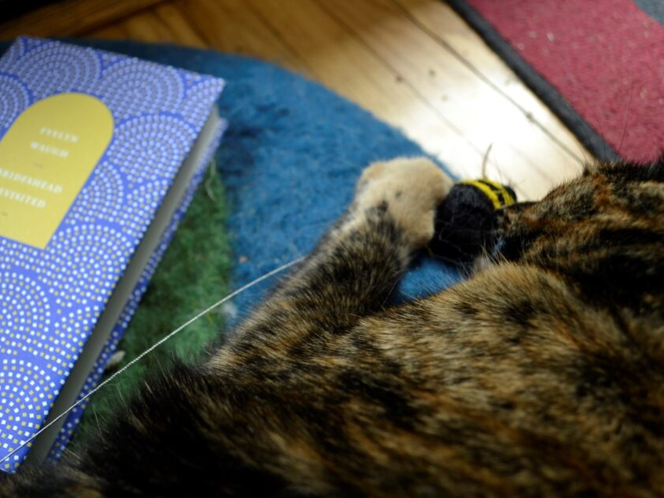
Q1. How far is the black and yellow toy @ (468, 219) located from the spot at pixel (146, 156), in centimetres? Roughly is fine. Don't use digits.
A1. fourteen centimetres

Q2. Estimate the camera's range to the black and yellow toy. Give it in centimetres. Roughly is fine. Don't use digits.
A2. thirty-one centimetres

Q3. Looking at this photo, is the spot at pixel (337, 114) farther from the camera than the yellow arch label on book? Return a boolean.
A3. true

